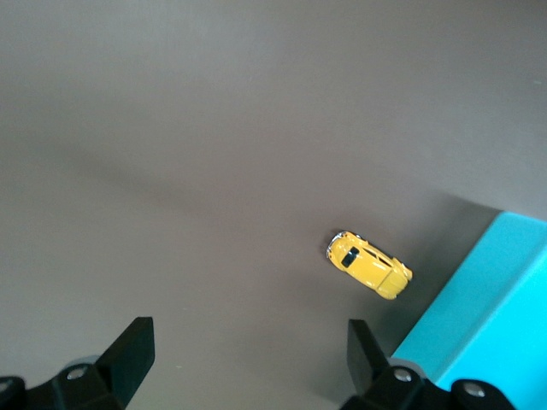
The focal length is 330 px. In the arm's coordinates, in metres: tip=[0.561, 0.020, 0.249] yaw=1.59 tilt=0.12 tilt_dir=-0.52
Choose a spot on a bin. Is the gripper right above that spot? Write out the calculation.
Bin: at (487, 307)
Where the gripper would land: (277, 210)
Gap right in the picture ≈ 0.207 m
Gap up in the picture ≈ -0.072 m
Picture right, in the arm's axes = (cos(yaw), sin(yaw)) = (cos(1.59), sin(1.59)) = (-0.019, 1.000)
Picture up, in the arm's axes = (-sin(yaw), cos(yaw)) = (-1.000, -0.019)
Move = gap right · picture right + gap up · picture up = 0.207 · (-0.019, 1.000) + (-0.072) · (-1.000, -0.019) = (0.068, 0.208) m
Goal = tip + move = (0.561, 0.020) + (0.068, 0.208) = (0.629, 0.228) m
Length of the move = √(0.068² + 0.208²) = 0.219 m
Lined up (within 0.02 m)? 0.219 ≥ 0.02, so no
